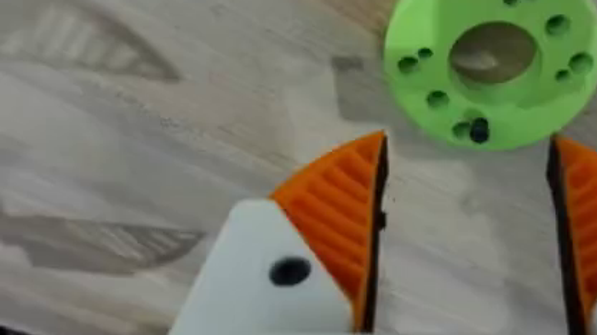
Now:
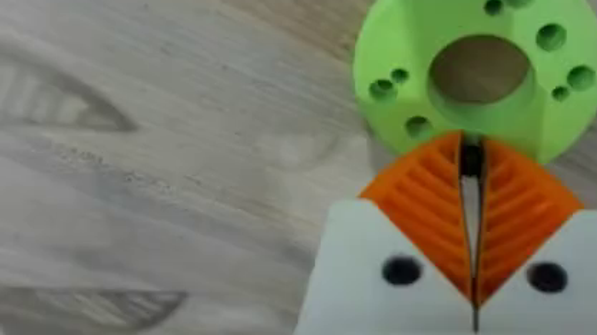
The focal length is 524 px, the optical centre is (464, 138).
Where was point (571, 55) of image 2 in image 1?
[574, 43]
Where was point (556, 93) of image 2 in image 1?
[558, 76]
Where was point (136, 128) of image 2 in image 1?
[180, 78]
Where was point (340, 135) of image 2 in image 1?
[366, 100]
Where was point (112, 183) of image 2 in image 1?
[150, 127]
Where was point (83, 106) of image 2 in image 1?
[134, 55]
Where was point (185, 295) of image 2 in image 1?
[202, 235]
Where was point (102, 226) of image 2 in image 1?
[135, 166]
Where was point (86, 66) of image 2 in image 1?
[142, 19]
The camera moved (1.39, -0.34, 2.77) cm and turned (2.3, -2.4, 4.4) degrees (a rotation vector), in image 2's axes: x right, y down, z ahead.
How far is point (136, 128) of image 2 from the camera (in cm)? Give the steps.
Same point in image 1: (180, 78)
Lens distortion: small
With the camera's turn undone = (180, 78) rotated by (-2.3, 2.4, -4.4) degrees = (206, 121)
Shift in x = 206 - 136 = 70 px
Pixels from centre = 206 - 464 = -258 px
Depth = (focal length * move right - pixels from centre * move ahead) / shift = (524 * 1.39 - (-258) * 2.77) / 70 = (728.36 - (-714.66)) / 70 = 1443.02 / 70 = 20.6 cm
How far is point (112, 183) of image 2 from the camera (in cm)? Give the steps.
Same point in image 1: (150, 127)
Lens distortion: small
With the camera's turn undone = (150, 127) rotated by (-2.3, 2.4, -4.4) degrees = (180, 171)
Shift in x = 180 - 112 = 68 px
Pixels from centre = 180 - 464 = -284 px
Depth = (focal length * move right - pixels from centre * move ahead) / shift = (524 * 1.39 - (-284) * 2.77) / 68 = (728.36 - (-786.68)) / 68 = 1515.04 / 68 = 22.3 cm
